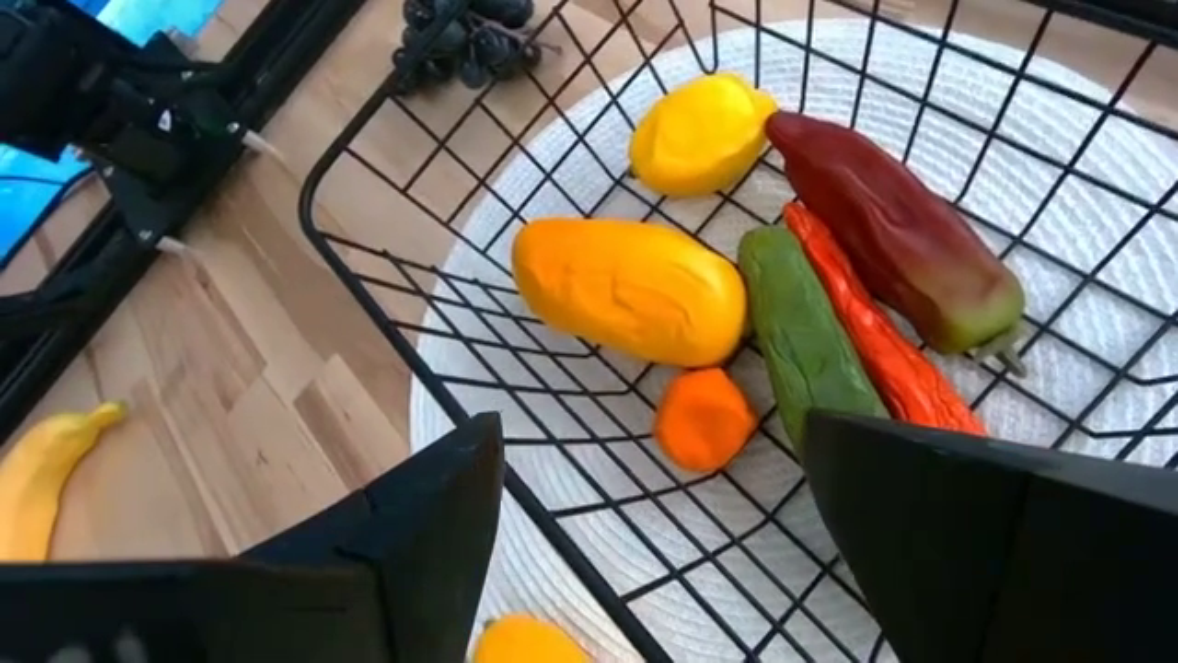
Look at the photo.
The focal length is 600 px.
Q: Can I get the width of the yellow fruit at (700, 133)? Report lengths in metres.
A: 0.055 m
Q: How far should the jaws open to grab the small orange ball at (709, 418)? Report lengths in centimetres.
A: 4.1 cm
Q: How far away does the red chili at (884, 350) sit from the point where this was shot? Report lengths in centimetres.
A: 22.7 cm
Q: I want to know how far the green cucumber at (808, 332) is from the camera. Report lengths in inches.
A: 9.1 in
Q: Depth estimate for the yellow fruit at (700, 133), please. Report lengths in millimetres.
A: 274 mm
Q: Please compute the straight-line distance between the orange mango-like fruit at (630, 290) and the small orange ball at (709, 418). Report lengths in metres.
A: 0.061 m
